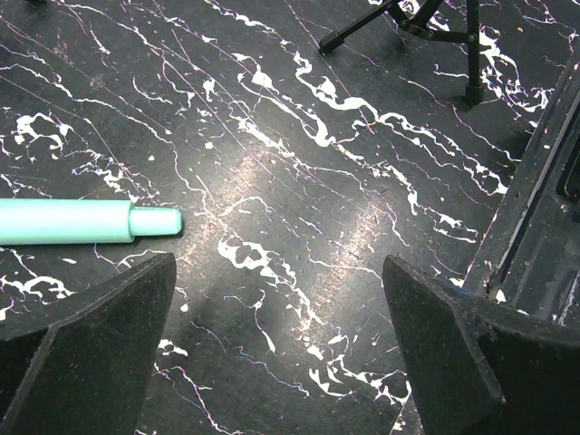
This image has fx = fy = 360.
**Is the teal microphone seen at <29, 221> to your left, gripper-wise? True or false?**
True

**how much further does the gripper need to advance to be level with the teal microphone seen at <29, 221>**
7.3 centimeters

